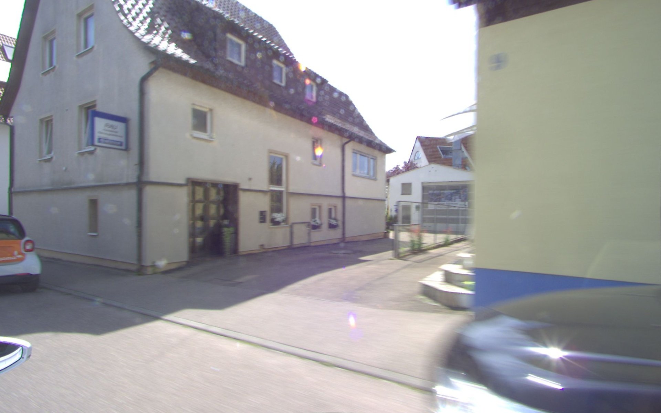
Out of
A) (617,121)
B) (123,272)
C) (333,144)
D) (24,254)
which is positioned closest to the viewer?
(617,121)

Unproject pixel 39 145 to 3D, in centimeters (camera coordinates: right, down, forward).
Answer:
(-998, -221, 1158)

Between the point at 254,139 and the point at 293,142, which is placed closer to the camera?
the point at 254,139

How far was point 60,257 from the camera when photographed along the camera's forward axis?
10.7 metres

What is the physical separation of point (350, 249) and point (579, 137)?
10.2 m

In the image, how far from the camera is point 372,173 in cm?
1904

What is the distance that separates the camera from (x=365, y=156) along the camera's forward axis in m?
17.8

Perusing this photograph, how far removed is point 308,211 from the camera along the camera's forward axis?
13.4 m

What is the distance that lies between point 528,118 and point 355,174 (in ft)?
42.7

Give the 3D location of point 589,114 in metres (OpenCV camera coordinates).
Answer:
(2.83, -1.04, 3.70)

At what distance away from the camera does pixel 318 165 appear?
46.3ft

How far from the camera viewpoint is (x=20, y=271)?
21.6 feet

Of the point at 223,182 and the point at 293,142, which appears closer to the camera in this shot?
the point at 223,182

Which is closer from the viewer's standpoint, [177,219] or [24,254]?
[24,254]

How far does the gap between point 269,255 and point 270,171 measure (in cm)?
279

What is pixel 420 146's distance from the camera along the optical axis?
51.7m

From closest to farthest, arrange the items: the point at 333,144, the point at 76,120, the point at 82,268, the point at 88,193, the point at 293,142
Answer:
the point at 82,268 → the point at 88,193 → the point at 76,120 → the point at 293,142 → the point at 333,144

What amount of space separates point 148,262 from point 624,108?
8891 millimetres

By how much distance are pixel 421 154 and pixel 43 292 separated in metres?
50.0

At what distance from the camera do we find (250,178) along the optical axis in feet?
35.2

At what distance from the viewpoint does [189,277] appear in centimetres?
785

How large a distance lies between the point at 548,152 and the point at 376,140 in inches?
589

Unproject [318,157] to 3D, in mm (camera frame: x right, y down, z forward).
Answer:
(-505, -2281, 14407)
